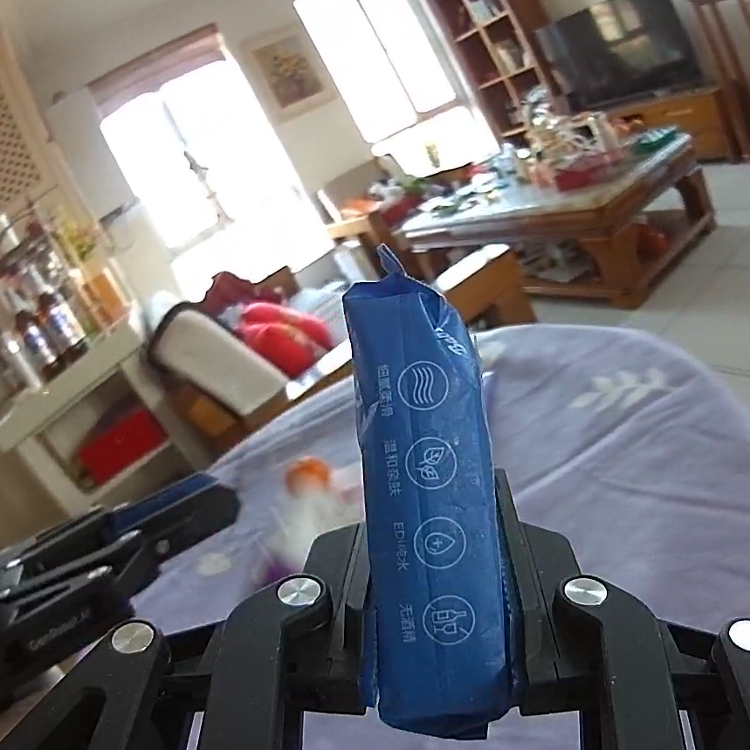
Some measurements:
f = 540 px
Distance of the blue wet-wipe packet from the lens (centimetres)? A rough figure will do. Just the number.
9
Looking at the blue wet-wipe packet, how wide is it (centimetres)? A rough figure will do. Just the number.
2
